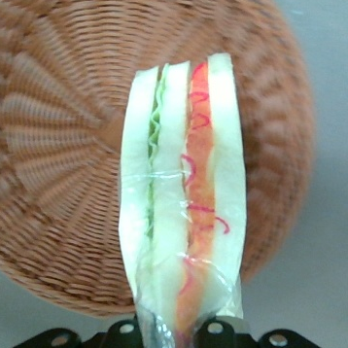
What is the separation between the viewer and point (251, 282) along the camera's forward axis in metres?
0.338

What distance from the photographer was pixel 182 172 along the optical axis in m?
0.153

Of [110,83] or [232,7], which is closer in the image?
[232,7]

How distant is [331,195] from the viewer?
30.5 cm

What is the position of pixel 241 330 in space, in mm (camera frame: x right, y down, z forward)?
(22, 51, 120)

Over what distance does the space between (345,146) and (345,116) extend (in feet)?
0.077

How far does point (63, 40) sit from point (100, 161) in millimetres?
101

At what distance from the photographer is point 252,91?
0.282m

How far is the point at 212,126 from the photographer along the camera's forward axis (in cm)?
16.3

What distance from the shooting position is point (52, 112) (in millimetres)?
326

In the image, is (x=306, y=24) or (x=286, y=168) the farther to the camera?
(x=306, y=24)

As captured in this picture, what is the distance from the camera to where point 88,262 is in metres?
0.337

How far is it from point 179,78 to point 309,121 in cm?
10.3

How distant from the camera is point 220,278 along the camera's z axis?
0.131 metres

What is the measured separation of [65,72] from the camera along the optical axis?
12.41 inches

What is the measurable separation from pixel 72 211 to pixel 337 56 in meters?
0.257

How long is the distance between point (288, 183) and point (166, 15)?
0.507ft

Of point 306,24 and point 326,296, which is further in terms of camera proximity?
point 326,296

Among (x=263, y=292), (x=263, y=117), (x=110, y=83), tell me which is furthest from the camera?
(x=263, y=292)

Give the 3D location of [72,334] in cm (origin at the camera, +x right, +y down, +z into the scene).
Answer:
(-3.0, 4.8, 11.6)

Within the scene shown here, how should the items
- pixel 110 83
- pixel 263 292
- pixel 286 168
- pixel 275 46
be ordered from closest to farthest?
1. pixel 275 46
2. pixel 286 168
3. pixel 110 83
4. pixel 263 292

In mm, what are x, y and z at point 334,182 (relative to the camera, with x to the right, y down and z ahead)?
(133, 7, 302)
